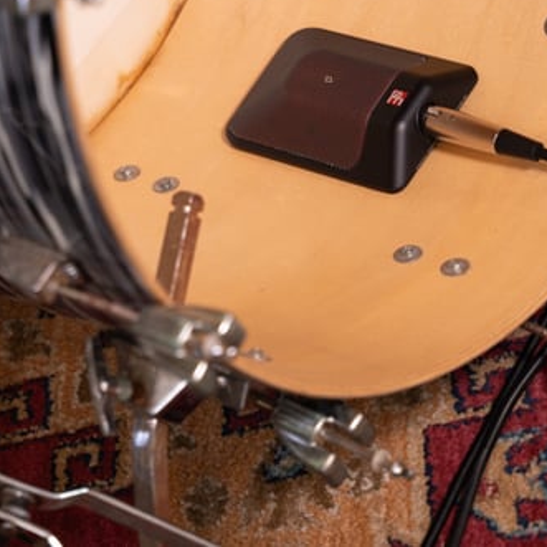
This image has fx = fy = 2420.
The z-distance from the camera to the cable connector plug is 1.23 m.
